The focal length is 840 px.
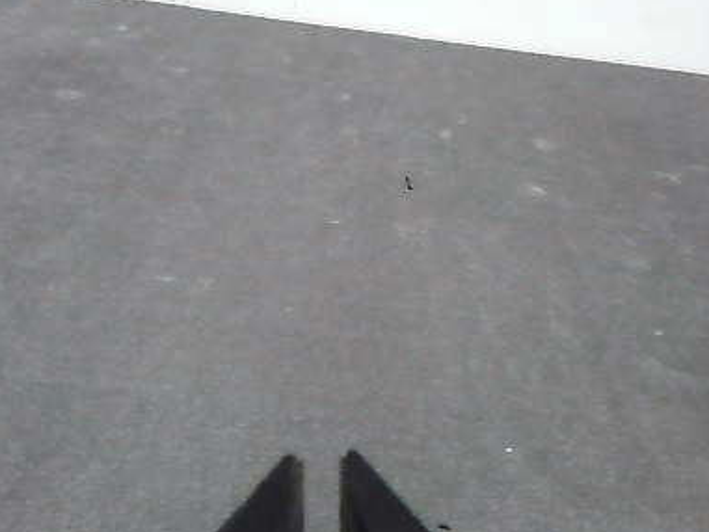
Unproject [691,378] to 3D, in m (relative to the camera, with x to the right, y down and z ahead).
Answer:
(0.140, 0.047, 0.359)

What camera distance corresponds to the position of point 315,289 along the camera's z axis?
1.230 feet

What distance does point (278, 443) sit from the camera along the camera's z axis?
0.29 m

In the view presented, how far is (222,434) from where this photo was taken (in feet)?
0.95

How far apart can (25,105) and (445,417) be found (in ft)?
1.06

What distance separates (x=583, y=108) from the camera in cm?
61.9

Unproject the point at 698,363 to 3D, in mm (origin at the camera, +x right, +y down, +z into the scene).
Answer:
(147, 42, 369)

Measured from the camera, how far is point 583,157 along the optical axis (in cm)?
54.5

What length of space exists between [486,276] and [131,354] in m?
0.17

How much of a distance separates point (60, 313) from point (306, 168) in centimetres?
18.5

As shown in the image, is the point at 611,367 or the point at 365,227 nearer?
the point at 611,367

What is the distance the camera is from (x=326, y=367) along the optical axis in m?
0.33

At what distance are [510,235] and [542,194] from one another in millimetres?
58

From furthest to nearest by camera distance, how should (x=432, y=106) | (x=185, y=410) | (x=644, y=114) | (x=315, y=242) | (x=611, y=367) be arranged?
(x=644, y=114), (x=432, y=106), (x=315, y=242), (x=611, y=367), (x=185, y=410)

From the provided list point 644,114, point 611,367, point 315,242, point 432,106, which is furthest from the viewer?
point 644,114

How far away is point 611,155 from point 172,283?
31.9 cm

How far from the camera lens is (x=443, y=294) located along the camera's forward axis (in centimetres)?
38.6

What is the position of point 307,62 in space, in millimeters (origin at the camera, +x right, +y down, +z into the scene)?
(-35, -151, 626)

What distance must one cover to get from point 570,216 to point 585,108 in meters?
0.18

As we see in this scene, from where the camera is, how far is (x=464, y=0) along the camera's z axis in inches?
27.22

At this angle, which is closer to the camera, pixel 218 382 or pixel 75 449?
pixel 75 449

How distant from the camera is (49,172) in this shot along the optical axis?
0.43 metres

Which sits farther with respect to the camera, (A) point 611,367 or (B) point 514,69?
(B) point 514,69
